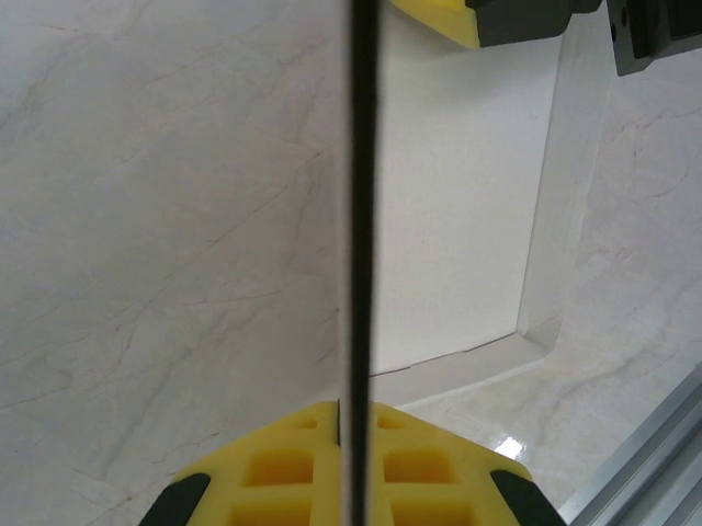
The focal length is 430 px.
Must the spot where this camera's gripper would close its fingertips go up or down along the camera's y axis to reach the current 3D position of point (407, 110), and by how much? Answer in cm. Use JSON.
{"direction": "up", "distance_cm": 10.4}

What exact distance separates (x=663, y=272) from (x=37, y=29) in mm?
498

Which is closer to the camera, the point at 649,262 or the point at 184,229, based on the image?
the point at 184,229

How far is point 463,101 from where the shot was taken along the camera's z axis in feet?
0.656

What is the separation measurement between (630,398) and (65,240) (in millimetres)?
384

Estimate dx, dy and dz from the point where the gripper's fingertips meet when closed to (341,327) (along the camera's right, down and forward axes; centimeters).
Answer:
(-0.3, 0.4, 17.7)

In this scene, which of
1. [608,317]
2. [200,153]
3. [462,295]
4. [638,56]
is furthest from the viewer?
[608,317]

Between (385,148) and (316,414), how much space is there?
140 millimetres

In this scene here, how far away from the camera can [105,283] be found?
250mm

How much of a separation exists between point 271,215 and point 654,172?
0.337 m

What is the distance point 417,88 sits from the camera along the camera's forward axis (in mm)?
189

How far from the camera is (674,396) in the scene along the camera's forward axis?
30.7cm

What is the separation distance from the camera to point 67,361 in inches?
9.17

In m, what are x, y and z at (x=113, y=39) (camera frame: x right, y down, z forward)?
(-0.165, -0.160, 0.303)

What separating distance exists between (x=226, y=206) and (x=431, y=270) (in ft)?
0.458

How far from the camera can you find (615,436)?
287 mm

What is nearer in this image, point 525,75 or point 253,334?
point 525,75

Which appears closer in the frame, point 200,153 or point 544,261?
point 544,261

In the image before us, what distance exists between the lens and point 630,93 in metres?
0.403

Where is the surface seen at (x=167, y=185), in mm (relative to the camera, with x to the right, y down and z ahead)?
(-115, -51, 277)

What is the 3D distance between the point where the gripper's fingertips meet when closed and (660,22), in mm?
156

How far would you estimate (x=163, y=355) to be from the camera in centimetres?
24.4

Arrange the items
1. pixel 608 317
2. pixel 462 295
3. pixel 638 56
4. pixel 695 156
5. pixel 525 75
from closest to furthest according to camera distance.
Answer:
pixel 638 56 < pixel 525 75 < pixel 462 295 < pixel 608 317 < pixel 695 156

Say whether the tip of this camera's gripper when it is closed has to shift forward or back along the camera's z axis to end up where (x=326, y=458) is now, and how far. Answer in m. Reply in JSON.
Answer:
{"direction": "back", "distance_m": 0.025}

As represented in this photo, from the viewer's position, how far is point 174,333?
0.249 metres

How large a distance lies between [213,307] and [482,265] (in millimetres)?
159

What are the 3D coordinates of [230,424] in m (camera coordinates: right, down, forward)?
(-0.064, 0.090, 0.240)
